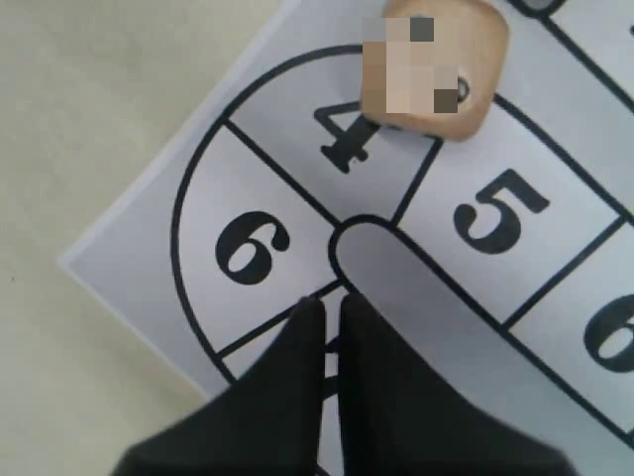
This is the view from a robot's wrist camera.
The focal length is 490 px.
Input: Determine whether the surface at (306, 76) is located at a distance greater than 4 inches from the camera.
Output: yes
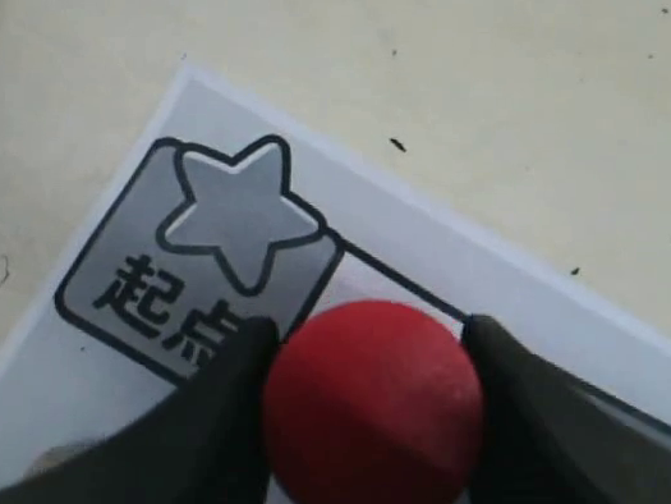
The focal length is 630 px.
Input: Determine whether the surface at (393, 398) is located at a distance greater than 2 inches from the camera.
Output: yes
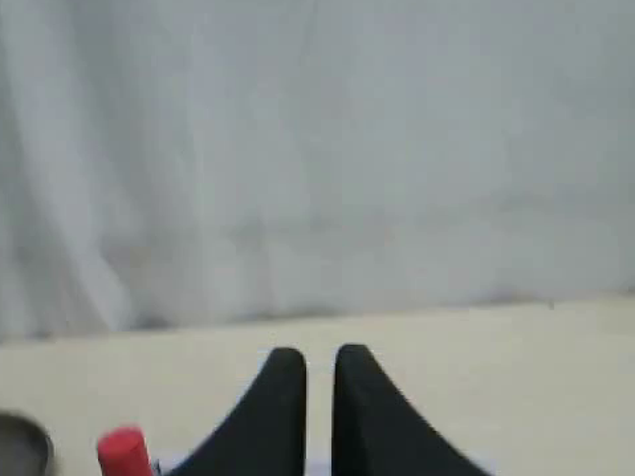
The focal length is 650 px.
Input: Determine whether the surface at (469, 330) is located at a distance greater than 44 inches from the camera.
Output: no
